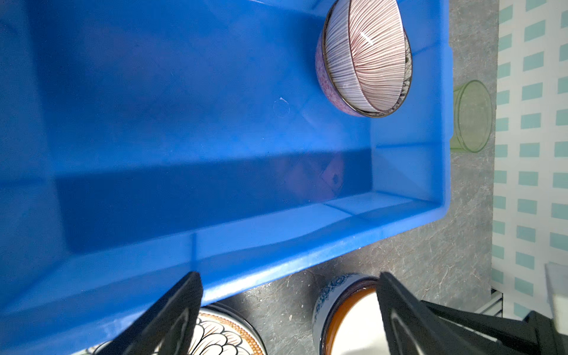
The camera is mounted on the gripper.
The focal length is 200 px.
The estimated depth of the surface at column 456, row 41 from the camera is 376 mm.
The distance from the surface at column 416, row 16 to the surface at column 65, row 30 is 320 mm.
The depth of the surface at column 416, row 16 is 214 mm.
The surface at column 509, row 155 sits 478 mm from the camera.
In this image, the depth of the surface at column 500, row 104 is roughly 485 mm.
